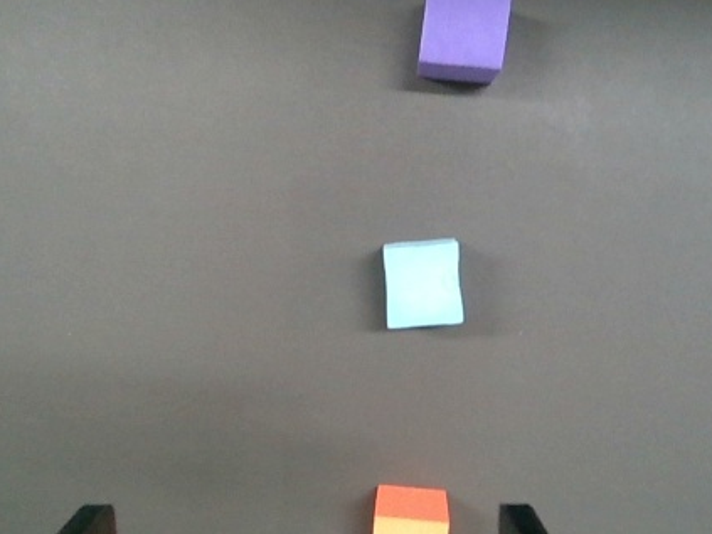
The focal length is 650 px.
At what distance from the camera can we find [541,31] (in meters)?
0.535

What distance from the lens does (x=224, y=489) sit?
58.7 centimetres

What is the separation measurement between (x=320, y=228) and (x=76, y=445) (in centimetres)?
30.8

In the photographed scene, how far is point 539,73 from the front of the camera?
538 mm

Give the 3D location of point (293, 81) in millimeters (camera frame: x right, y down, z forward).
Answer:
(-52, -155, 552)

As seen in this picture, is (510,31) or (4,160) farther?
(4,160)

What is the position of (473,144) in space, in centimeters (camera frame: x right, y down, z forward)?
(9.7, -10.1, 54.6)

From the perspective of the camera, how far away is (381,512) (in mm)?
533

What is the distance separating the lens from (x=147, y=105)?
562 millimetres

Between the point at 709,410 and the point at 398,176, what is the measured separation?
32.8cm

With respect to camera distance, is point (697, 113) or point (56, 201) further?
point (56, 201)

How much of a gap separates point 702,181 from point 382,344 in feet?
0.959

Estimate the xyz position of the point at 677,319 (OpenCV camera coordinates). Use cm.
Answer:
(26.7, 4.4, 54.5)

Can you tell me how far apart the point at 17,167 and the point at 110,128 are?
0.309 ft

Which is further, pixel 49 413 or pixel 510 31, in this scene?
pixel 49 413

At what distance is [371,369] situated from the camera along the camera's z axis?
22.35 inches

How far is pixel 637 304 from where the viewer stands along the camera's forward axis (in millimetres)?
547

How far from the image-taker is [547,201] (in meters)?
0.545

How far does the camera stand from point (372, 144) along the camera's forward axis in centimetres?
55.2

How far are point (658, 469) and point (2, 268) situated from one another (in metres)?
0.610

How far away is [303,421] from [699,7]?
1.537 ft
